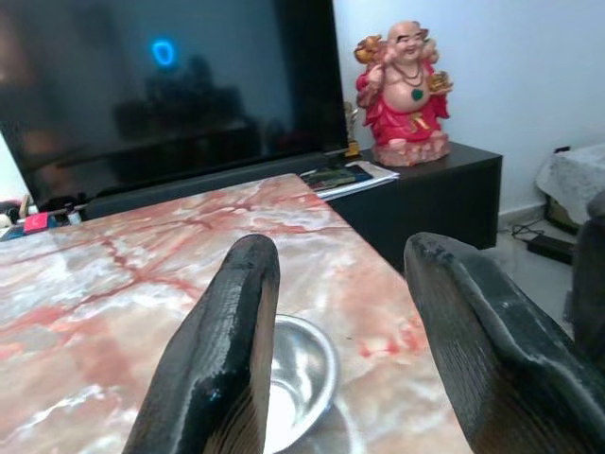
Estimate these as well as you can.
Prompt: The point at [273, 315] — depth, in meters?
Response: I'd say 0.082 m.

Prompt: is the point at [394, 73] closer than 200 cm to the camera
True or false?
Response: True.

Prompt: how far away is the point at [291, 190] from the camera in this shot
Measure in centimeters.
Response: The depth is 71.7 cm.

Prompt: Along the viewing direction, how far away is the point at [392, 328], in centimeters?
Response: Its depth is about 31.2 cm.

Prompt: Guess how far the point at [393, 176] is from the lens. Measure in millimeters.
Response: Approximately 1102 mm.

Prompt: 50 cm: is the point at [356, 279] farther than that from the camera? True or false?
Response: False.

